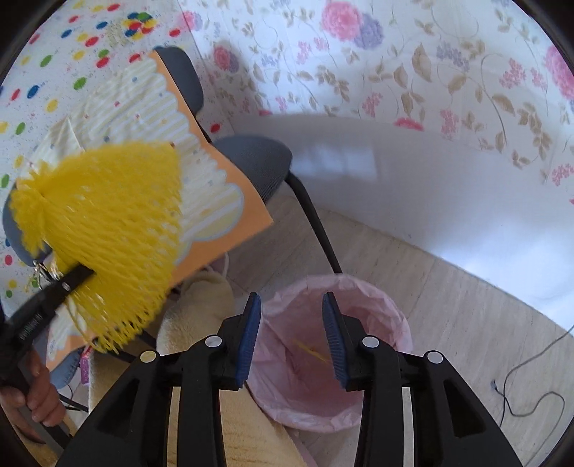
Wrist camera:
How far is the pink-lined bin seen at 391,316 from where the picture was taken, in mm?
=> approximately 310 millimetres
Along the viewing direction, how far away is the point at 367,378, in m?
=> approximately 0.060 metres
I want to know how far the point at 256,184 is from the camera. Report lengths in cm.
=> approximately 29.7 centimetres
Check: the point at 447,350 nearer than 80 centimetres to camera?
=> yes
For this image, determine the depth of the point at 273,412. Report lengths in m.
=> approximately 0.265 metres
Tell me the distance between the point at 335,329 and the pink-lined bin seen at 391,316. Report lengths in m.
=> approximately 0.275 metres
